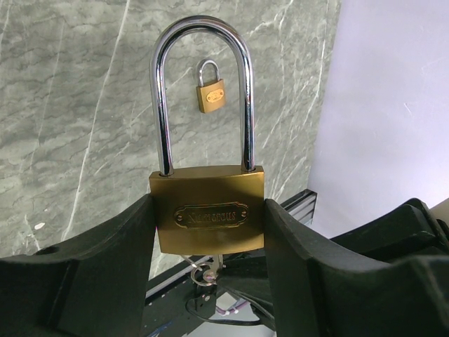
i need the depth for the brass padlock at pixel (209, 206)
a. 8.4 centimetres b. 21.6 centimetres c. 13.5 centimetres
c.

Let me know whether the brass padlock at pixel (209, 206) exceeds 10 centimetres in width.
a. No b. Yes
a.

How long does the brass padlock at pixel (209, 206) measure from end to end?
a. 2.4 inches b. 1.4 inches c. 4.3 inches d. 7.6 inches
c.

